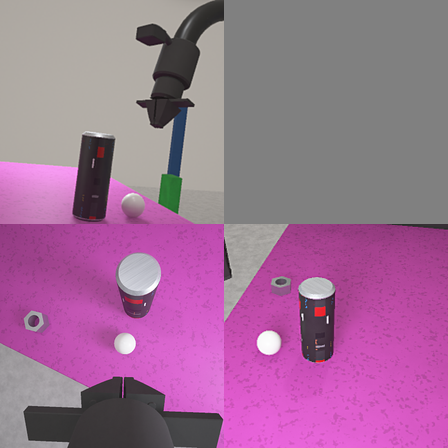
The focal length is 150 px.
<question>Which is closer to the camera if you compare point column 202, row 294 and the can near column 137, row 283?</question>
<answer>can near column 137, row 283</answer>
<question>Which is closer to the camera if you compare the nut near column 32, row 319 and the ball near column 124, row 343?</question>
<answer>ball</answer>
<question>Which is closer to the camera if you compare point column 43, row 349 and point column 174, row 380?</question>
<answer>point column 174, row 380</answer>
